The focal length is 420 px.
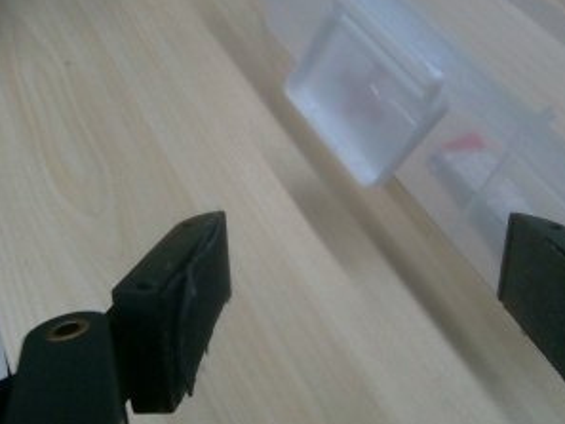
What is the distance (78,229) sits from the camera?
0.768 feet

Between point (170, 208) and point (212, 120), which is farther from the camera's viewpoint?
point (212, 120)

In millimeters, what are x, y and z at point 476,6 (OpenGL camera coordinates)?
(139, 148, -281)

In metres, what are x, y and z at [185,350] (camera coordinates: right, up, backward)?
(-0.017, -0.025, -0.076)

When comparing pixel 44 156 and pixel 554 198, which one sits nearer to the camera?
pixel 554 198

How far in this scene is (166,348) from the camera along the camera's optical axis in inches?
2.80

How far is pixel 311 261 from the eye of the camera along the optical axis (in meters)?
0.213

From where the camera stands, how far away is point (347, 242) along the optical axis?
0.216m

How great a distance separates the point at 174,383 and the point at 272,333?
13.0 cm

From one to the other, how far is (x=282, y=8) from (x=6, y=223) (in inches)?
8.60

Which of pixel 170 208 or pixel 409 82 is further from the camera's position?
pixel 170 208

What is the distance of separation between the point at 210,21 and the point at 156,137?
0.099 meters

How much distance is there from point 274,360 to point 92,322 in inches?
5.44

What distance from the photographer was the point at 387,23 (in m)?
0.146

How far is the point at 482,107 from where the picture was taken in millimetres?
245

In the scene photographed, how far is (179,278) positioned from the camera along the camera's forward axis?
7.4cm

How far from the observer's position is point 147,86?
0.896ft

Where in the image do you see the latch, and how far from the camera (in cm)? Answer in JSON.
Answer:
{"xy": [366, 99], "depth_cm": 16.9}
